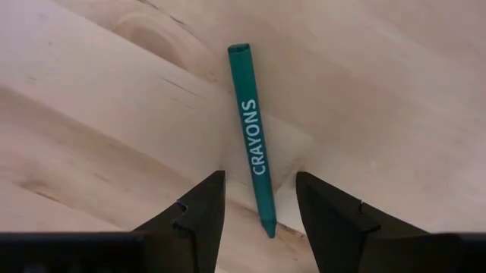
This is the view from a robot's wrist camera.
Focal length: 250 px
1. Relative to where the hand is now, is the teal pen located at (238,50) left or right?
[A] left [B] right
[A]
